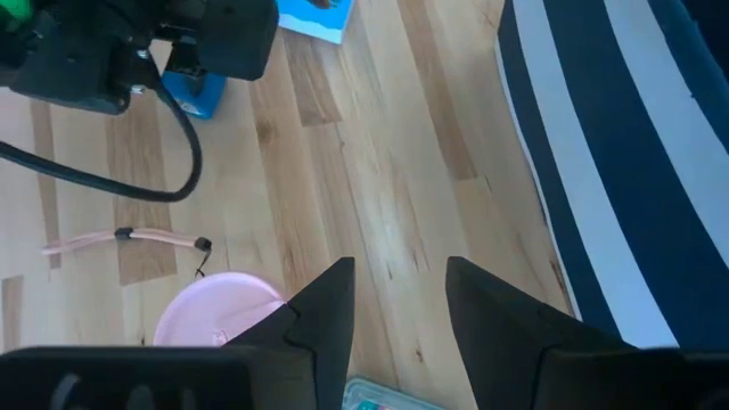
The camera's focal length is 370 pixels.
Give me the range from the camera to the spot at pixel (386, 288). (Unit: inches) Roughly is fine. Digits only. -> 13
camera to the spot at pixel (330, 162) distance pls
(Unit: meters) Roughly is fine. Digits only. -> 0.36
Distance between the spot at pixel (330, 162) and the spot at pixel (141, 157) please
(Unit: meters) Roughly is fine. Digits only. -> 0.17
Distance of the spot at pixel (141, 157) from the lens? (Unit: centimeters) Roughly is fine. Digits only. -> 34
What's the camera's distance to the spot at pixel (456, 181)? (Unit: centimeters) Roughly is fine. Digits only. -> 37
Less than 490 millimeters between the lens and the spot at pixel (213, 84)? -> Yes.
